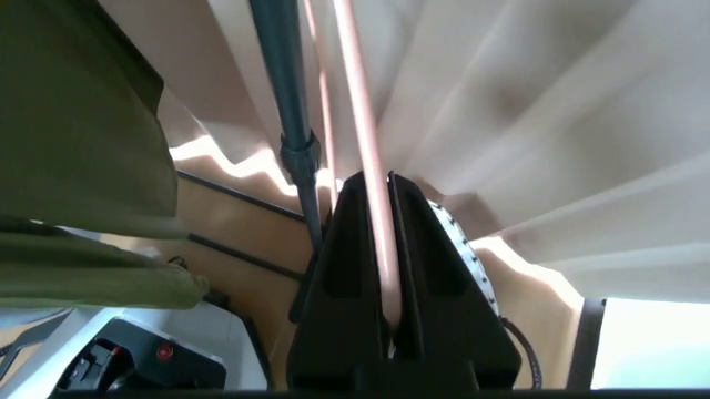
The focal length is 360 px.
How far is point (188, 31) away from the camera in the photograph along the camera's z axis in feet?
1.861

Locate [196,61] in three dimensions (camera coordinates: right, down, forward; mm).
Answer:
(-278, -249, 634)

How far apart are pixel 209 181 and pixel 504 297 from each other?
90.9 cm

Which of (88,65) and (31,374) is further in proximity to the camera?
(31,374)

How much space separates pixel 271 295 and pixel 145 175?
555 millimetres

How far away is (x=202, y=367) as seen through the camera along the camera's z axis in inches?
28.96

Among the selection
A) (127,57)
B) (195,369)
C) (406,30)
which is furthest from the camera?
(195,369)

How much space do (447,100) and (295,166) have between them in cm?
25.7

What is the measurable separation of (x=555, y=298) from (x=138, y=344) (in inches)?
42.37

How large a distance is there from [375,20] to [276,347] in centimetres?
86.8

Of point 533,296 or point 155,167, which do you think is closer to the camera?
point 155,167

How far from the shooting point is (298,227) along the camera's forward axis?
1.012 metres

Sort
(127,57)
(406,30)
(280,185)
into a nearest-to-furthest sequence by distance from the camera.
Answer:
1. (406,30)
2. (127,57)
3. (280,185)

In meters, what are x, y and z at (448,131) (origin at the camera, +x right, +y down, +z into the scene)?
(0.138, -0.101, 0.517)

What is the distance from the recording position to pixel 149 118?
0.576 m

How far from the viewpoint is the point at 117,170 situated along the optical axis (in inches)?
17.77

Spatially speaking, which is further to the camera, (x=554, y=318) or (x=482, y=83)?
(x=554, y=318)

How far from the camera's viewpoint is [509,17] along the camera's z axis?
1.004 feet

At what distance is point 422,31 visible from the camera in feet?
1.155

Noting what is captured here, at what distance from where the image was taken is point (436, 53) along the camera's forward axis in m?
0.376

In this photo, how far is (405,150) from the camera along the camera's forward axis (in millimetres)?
621

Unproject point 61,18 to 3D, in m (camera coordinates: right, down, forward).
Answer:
(-0.329, -0.207, 0.399)

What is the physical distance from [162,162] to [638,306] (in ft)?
3.653
